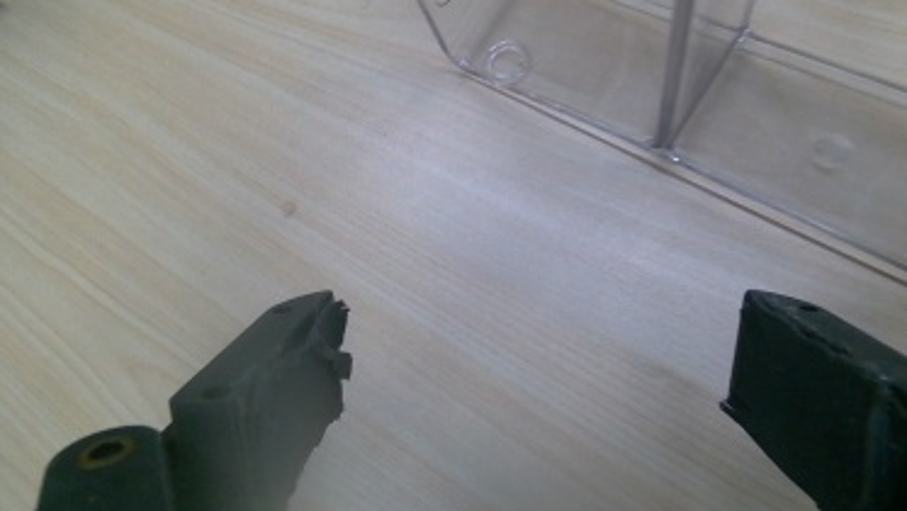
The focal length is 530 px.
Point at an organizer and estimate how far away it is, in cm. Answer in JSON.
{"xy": [798, 130], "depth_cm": 15.1}
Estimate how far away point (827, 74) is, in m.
0.152
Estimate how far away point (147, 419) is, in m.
0.188
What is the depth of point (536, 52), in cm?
17.7
